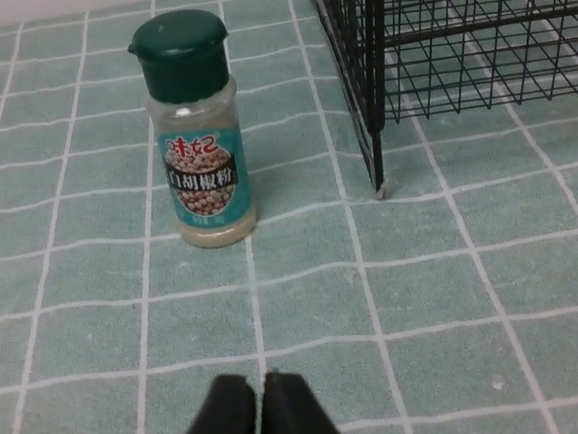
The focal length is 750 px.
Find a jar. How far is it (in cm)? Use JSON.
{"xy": [176, 46], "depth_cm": 28.1}
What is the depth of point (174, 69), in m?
0.285
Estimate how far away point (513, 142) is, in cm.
37.9
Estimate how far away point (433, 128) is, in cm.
39.5
